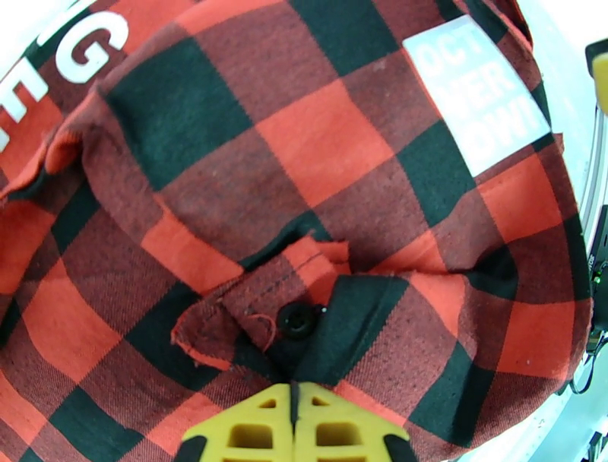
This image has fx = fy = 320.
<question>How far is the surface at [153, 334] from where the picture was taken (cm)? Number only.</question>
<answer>10.0</answer>
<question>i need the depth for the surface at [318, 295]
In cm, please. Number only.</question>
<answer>10.4</answer>
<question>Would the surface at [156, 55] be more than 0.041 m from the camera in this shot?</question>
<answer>yes</answer>
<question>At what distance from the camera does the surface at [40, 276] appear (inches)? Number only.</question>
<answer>3.5</answer>
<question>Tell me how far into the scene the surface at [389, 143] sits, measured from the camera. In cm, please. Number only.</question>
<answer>11.6</answer>
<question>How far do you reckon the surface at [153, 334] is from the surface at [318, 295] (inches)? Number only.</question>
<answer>2.3</answer>
